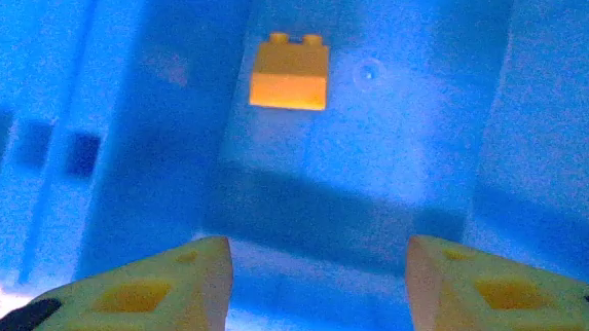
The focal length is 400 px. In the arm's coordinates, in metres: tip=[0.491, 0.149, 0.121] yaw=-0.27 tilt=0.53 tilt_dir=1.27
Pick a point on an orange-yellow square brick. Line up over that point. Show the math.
Orange-yellow square brick: pixel (291, 71)
Where the gripper would land: (313, 192)
Error right in the picture ≈ -0.009 m
Error up in the picture ≈ 0.055 m
Picture right, in the arm's axes = (cos(yaw), sin(yaw)) = (cos(-0.27), sin(-0.27)) = (0.964, -0.267)
Picture up, in the arm's axes = (-sin(yaw), cos(yaw)) = (0.267, 0.964)
Move = error right * picture right + error up * picture up = -0.009 * (0.964, -0.267) + 0.055 * (0.267, 0.964) = (0.006, 0.055) m
Target = tip + move = (0.491, 0.149) + (0.006, 0.055) = (0.497, 0.204) m
Distance to move = sqrt(0.006^2 + 0.055^2) = 0.055 m
Lined up before the move (within 0.02 m)? 0.055 >= 0.02, so no
